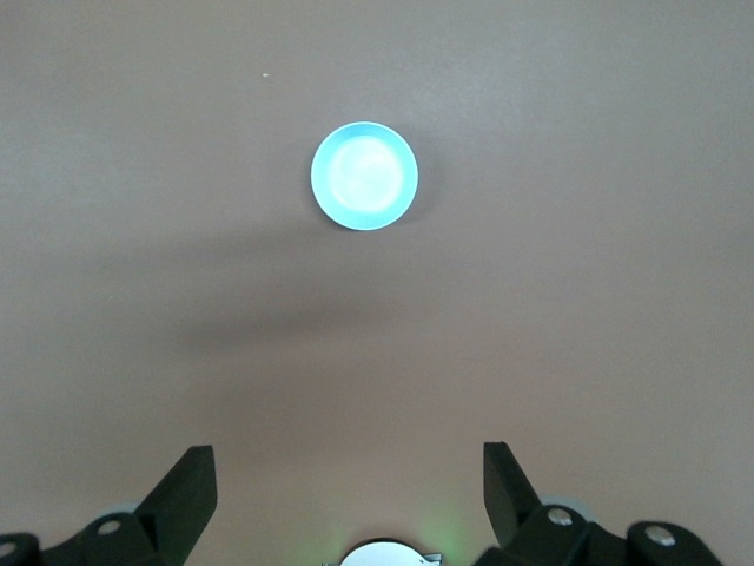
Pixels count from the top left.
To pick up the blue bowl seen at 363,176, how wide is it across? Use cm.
12.2 centimeters
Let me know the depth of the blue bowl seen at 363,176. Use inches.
21.4 inches
